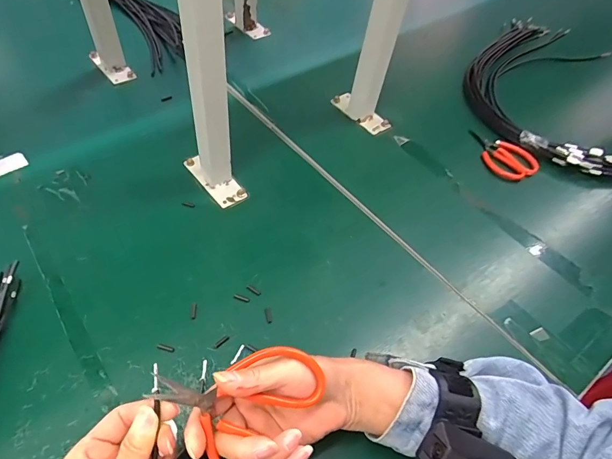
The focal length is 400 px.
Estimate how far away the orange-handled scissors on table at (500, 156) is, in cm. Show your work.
Endpoints: (468, 131), (538, 171)
Real size ≈ 11.5 cm
Size in the image = √((538 - 468)² + (171 - 131)²) = 81 px
Distance from the camera = focal length × real size / size in the image = 400 × 11.5 / 81 = 56.8 cm
